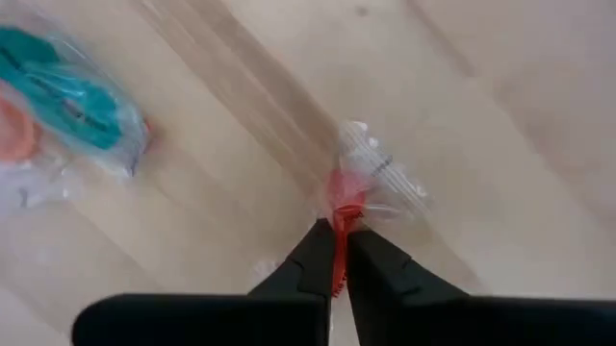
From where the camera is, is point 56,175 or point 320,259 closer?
point 320,259

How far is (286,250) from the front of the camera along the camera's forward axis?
117 mm

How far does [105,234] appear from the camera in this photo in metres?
0.116

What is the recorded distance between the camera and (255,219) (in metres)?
0.115

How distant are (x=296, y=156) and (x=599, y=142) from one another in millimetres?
106

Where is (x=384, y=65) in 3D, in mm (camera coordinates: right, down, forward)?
(25, -37, 104)

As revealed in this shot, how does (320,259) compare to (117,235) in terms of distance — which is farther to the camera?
(117,235)

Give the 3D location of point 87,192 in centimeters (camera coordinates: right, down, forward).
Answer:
(-8.1, 0.6, 11.3)

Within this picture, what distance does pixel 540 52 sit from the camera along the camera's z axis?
103 millimetres

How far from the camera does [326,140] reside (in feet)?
0.359

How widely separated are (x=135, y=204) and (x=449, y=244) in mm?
117

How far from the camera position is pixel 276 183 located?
11.2cm

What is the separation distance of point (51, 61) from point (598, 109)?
180mm

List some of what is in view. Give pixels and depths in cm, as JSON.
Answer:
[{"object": "red twist-wrapped candy", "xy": [348, 196], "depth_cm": 11.2}]

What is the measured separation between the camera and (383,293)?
0.065m

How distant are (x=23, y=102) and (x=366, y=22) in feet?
0.372

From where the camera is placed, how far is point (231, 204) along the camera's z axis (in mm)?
113
